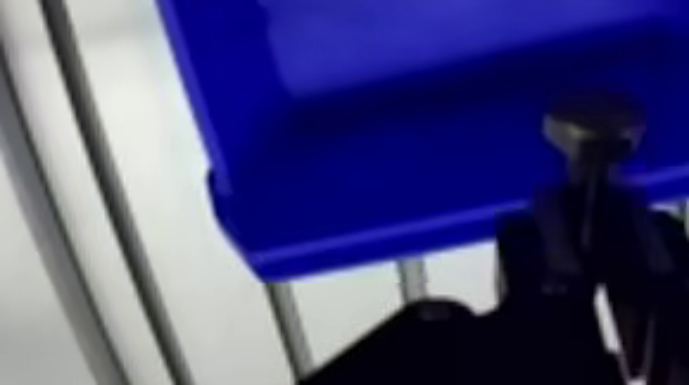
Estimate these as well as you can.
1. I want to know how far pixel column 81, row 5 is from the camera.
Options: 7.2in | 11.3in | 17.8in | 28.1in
11.3in
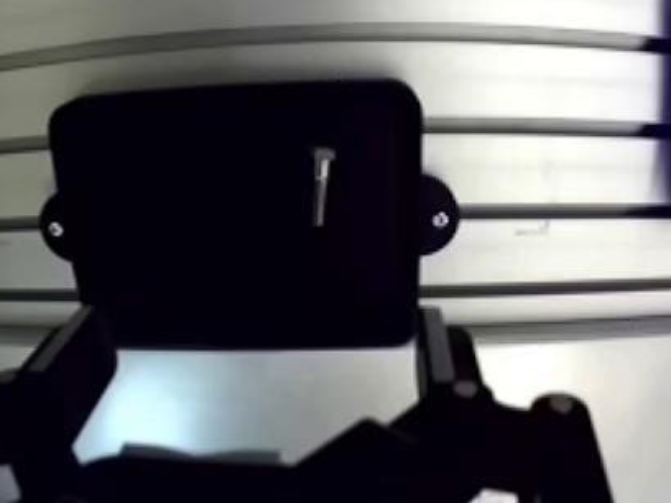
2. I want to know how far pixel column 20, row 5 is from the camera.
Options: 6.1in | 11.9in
11.9in
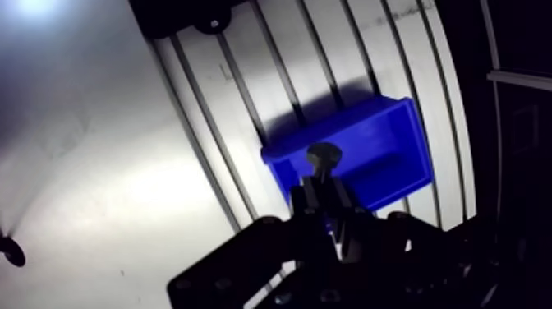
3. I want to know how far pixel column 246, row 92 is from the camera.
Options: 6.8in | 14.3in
14.3in
